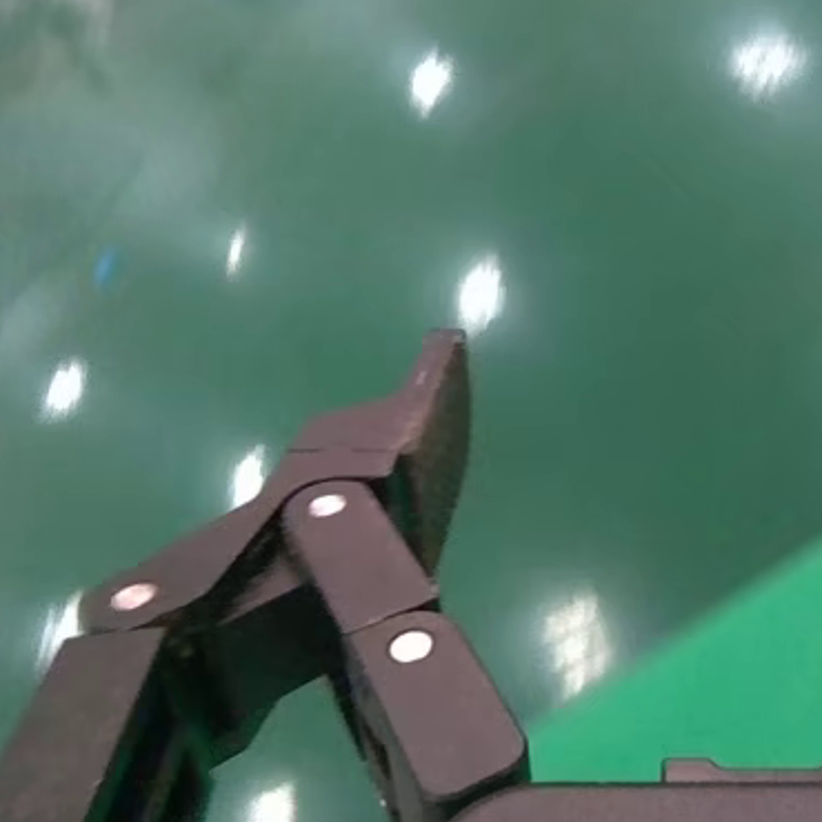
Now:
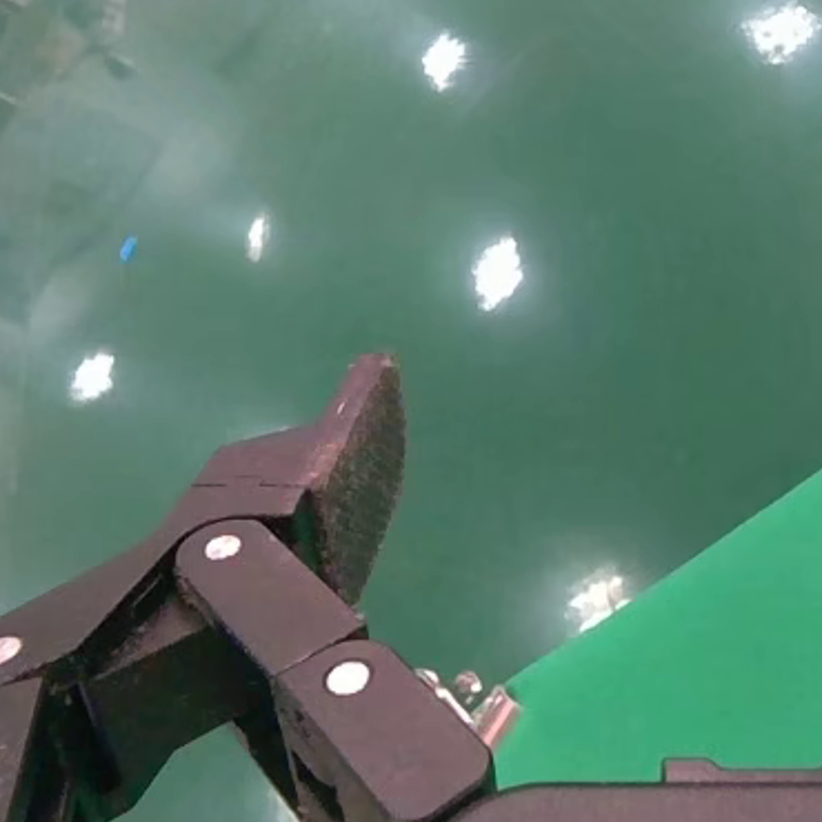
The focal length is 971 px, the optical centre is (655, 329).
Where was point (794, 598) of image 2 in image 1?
[772, 680]
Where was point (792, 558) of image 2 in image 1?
[770, 638]
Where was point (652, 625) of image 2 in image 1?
[626, 700]
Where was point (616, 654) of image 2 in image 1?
[588, 728]
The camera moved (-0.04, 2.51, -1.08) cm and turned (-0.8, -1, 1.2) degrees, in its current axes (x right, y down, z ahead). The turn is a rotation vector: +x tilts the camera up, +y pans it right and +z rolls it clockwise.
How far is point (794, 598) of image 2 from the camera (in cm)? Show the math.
In image 1: (772, 680)
Lens distortion: small
Corrected for the turn = (772, 680) rotated by (0.8, 1, -1.2) degrees = (796, 663)
Shift in y = 663 - 598 = 65 px
Pixels from centre = 663 - 329 = 334 px
Depth = (focal length × move down - pixels from centre × move ahead) / shift = (971 × 2.51 - 334 × (-1.08)) / 65 = (2437.21 - (-360.72)) / 65 = 2797.93 / 65 = 43.0 cm
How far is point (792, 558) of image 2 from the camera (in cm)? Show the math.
In image 1: (770, 638)
Lens distortion: small
Corrected for the turn = (770, 638) rotated by (0.8, 1, -1.2) degrees = (793, 621)
Shift in y = 621 - 558 = 63 px
Pixels from centre = 621 - 329 = 292 px
Depth = (focal length × move down - pixels from centre × move ahead) / shift = (971 × 2.51 - 292 × (-1.08)) / 63 = (2437.21 - (-315.36)) / 63 = 2752.57 / 63 = 43.7 cm
